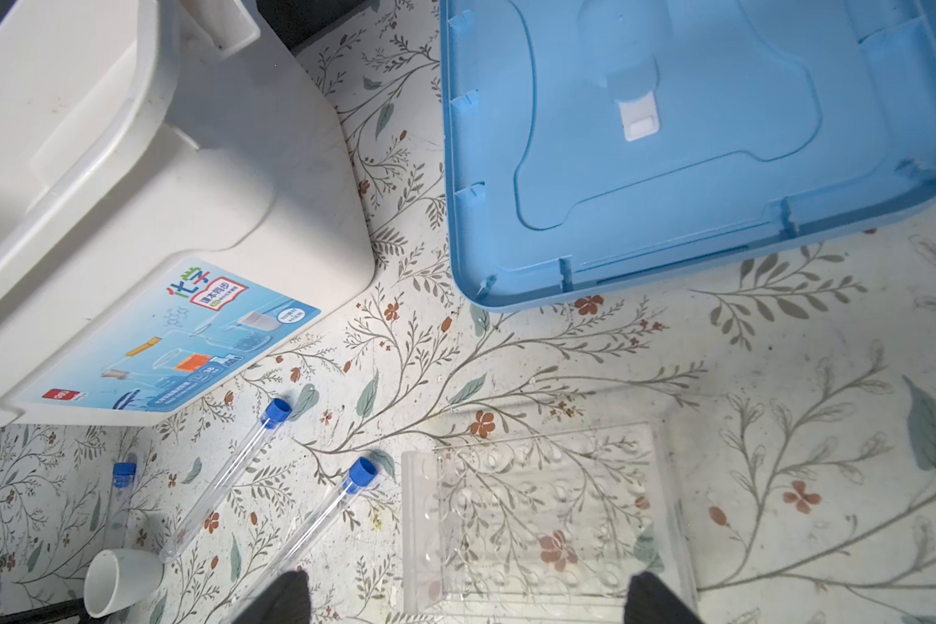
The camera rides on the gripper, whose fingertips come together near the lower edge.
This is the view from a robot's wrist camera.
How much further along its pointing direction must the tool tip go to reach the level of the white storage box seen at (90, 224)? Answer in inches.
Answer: 5.0
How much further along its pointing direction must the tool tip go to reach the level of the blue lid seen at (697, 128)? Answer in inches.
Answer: 7.5
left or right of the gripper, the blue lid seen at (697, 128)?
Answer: right
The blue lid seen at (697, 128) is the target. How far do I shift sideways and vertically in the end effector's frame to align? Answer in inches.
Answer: right by 5.1, then up by 3.6
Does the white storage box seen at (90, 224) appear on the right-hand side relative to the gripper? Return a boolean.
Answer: false
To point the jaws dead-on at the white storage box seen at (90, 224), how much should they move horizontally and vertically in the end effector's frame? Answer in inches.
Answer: left by 6.4, then up by 2.2
